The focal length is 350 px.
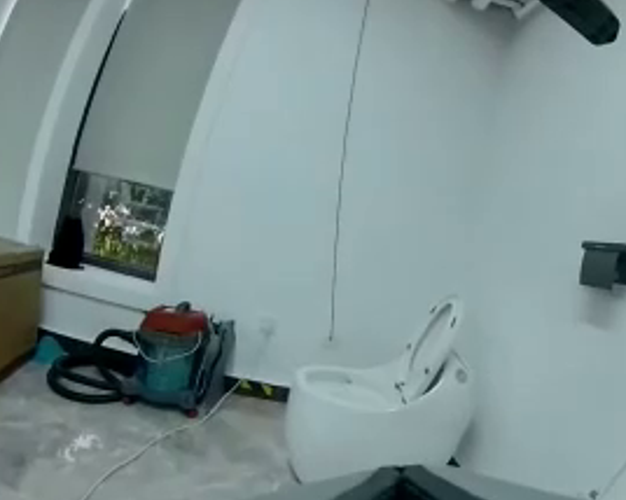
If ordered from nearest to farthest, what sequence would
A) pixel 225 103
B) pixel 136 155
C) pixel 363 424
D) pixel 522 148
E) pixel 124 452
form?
pixel 363 424, pixel 124 452, pixel 522 148, pixel 225 103, pixel 136 155

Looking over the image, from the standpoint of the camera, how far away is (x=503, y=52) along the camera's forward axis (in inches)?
73.14

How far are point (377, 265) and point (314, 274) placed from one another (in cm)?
33.8

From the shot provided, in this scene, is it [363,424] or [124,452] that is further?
[124,452]

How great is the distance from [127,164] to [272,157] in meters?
0.886

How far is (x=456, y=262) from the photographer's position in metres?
1.857

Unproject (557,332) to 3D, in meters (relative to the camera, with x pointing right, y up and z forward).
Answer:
(0.812, -0.271, 0.975)

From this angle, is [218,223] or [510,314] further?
[218,223]

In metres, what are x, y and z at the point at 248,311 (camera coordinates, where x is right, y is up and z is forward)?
(-0.340, -0.318, 1.848)

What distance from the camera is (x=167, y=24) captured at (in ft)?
6.478

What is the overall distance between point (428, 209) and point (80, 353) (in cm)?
199.3

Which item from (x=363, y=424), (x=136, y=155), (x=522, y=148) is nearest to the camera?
(x=363, y=424)

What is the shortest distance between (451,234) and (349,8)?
4.682ft

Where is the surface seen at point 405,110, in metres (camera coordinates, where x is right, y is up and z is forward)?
(0.483, 0.777, 1.849)

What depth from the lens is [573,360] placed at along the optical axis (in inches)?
34.11

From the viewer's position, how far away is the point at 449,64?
6.074 feet

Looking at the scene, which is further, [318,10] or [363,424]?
[318,10]

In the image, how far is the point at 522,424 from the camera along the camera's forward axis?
1.003 metres

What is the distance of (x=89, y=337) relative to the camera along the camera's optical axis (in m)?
1.803

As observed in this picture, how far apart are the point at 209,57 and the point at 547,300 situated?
7.055ft

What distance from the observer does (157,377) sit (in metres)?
1.507

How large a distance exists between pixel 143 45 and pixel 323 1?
3.553 feet

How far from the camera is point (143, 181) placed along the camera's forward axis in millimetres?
2015
